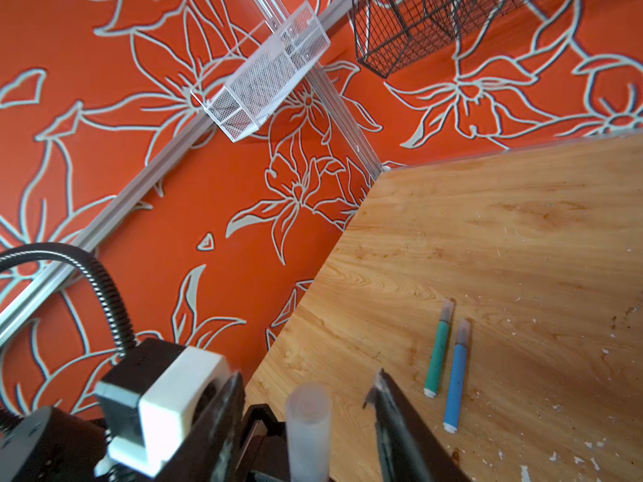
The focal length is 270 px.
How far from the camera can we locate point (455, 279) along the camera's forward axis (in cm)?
45.7

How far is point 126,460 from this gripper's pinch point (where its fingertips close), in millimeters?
89

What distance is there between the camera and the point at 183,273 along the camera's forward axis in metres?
0.559

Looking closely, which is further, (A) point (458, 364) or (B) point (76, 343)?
(B) point (76, 343)

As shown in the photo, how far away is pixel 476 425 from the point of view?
1.073 feet

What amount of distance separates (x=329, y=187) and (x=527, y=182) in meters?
0.444

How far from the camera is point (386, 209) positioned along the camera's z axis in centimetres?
69.0

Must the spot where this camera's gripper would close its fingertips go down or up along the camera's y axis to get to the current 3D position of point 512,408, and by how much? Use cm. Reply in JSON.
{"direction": "down", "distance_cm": 12.7}

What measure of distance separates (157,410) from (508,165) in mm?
635

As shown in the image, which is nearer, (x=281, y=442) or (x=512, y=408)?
(x=281, y=442)

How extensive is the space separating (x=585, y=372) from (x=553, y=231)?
0.615 ft

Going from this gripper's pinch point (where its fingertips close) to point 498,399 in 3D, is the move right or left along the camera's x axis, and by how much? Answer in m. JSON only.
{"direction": "right", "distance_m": 0.211}

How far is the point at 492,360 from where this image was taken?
357 millimetres

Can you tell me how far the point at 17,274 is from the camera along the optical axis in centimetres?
41.3

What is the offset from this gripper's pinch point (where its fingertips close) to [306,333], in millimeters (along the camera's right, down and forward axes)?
(-29, 140, 500)

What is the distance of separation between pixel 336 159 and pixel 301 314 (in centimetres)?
41.7

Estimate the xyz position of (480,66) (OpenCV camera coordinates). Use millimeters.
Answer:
(288, -299, 497)

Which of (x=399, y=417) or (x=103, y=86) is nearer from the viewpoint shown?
(x=399, y=417)

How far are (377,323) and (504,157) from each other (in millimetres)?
400

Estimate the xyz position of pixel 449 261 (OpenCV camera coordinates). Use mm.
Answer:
(221, 33, 483)

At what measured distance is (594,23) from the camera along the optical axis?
383mm

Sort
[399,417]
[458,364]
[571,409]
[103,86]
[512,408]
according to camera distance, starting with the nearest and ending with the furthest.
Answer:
[399,417]
[571,409]
[512,408]
[458,364]
[103,86]

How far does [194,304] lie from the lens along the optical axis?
22.68 inches

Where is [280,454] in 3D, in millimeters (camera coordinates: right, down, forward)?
(-23, 111, 152)

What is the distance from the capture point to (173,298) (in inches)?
21.63

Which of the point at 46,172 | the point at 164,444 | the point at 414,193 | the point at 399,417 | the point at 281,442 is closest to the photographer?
the point at 399,417

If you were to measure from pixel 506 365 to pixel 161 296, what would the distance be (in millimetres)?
584
